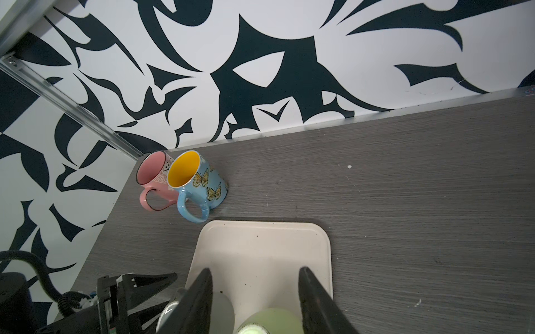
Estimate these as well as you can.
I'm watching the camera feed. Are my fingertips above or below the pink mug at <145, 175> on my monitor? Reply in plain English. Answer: In the shot, the fingertips are below the pink mug at <145, 175>.
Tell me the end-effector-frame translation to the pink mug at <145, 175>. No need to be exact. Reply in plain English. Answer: You'd move 27 centimetres left, 12 centimetres down and 32 centimetres forward.
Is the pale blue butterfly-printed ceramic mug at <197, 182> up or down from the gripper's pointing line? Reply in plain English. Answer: Go down.
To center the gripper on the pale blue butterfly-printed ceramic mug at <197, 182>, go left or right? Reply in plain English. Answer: Confirmed: left.
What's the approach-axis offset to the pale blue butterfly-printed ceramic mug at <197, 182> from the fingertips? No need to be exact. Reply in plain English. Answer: Looks like 26 centimetres.
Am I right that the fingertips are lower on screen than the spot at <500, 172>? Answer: Yes.
